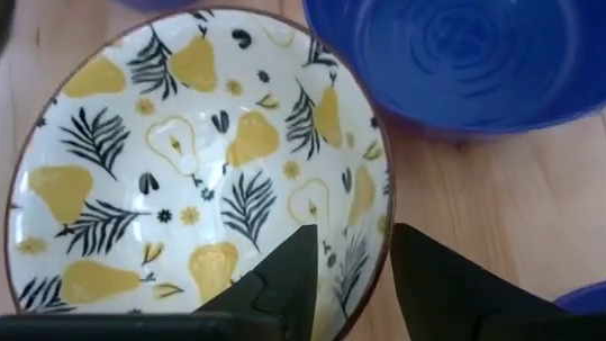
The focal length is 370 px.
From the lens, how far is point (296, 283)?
6.9 centimetres

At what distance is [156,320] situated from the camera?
0.116 ft

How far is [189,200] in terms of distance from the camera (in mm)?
149

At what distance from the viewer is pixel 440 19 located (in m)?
0.164

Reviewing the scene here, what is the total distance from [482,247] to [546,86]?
7.2 cm

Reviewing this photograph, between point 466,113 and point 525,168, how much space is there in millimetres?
33

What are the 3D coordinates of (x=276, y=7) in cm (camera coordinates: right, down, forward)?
(-1.4, -8.4, 19.0)

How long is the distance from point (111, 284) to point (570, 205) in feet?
0.575

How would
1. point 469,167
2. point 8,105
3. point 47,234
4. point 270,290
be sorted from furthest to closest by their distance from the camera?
point 8,105 → point 469,167 → point 47,234 → point 270,290

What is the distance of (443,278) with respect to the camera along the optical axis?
0.070 meters

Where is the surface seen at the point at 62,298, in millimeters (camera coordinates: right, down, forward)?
(-79, 42, 122)

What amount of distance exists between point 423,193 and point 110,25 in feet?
0.638

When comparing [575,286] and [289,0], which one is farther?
[289,0]

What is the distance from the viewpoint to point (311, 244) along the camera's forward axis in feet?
0.297

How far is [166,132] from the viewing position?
0.147m

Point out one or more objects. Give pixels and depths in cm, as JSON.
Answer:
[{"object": "pear-patterned bowl", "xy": [187, 176], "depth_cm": 15.0}, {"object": "blue bowl", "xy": [490, 51], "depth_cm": 15.6}]

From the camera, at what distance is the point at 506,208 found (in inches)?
5.54

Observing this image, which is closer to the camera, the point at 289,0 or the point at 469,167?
the point at 469,167
